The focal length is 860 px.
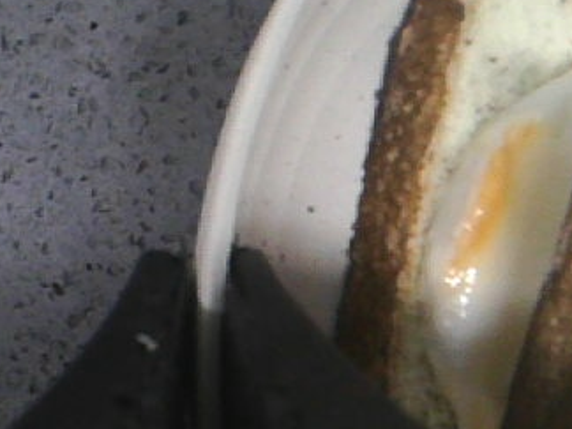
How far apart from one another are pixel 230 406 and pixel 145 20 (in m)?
0.09

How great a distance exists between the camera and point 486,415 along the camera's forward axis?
144 mm

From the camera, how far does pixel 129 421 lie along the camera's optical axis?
8.0 centimetres

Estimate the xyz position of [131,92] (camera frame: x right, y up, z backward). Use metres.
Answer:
(-0.031, 0.024, -0.171)

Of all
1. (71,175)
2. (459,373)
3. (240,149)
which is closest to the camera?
(240,149)

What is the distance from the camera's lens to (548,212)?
0.14 meters

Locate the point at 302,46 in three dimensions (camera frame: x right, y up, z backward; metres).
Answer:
(0.003, 0.028, -0.145)

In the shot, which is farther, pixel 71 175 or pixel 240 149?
pixel 71 175

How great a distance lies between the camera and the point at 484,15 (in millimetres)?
156

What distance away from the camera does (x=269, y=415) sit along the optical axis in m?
0.08

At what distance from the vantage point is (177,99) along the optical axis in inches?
6.87

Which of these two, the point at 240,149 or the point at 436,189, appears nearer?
the point at 240,149

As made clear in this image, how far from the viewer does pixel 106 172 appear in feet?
0.56

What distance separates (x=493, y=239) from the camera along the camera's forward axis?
14.7cm

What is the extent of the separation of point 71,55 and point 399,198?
7.0cm

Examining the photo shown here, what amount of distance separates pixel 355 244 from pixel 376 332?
0.052ft

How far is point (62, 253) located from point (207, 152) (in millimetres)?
35

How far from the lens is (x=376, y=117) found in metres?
0.16

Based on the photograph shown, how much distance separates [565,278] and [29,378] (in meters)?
0.10

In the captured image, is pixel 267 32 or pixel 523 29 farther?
pixel 523 29

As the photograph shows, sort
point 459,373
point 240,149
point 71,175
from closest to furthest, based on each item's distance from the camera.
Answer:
point 240,149
point 459,373
point 71,175

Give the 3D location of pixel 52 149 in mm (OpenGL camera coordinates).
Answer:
(-46, 13, -166)

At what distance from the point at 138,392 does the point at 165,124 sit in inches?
3.78
